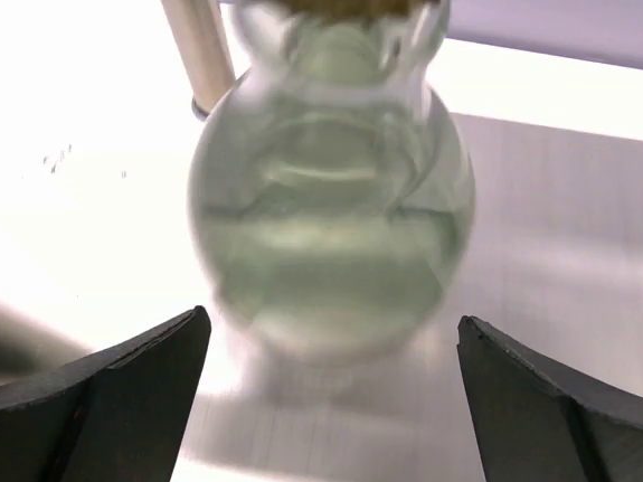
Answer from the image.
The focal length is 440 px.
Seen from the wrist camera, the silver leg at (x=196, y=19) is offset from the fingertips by 6.2 cm to the left.
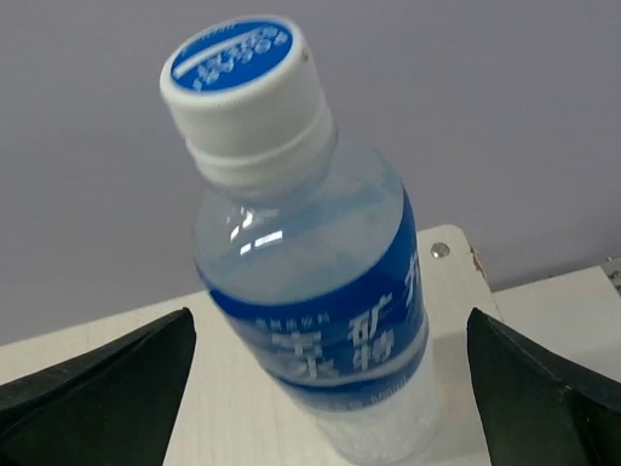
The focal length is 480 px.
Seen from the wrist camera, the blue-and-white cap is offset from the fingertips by 1.3 cm to the left.
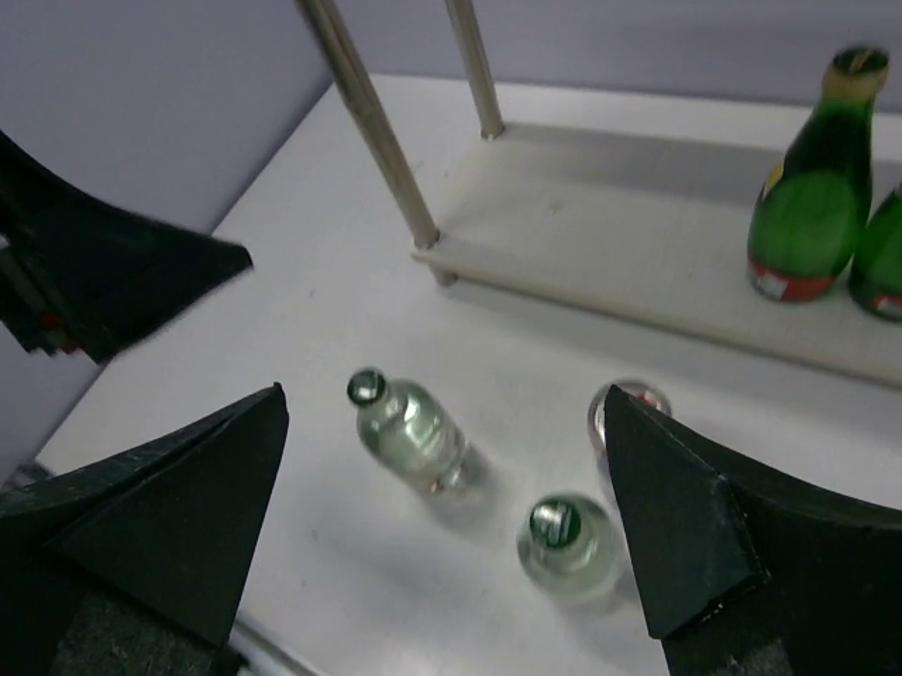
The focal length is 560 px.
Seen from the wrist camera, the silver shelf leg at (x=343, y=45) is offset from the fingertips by 8.0 cm to the left.
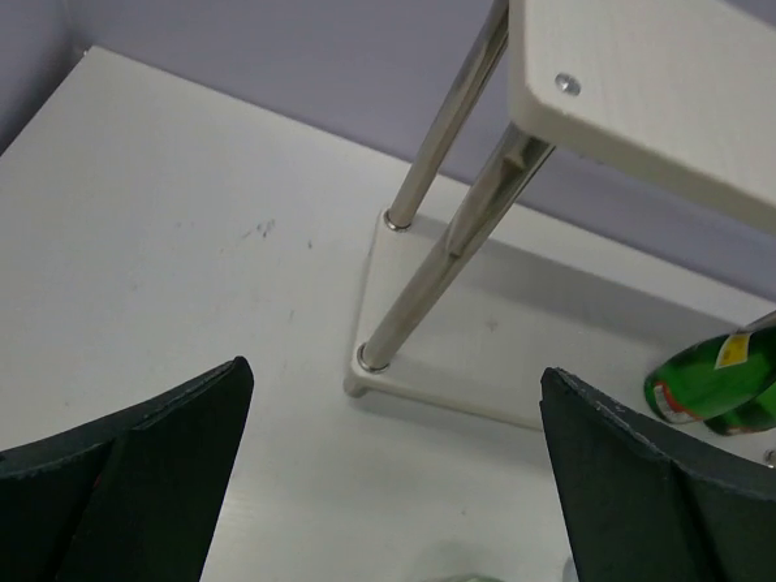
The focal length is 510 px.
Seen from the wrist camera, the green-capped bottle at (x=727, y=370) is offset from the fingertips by 28.1 cm to the right.
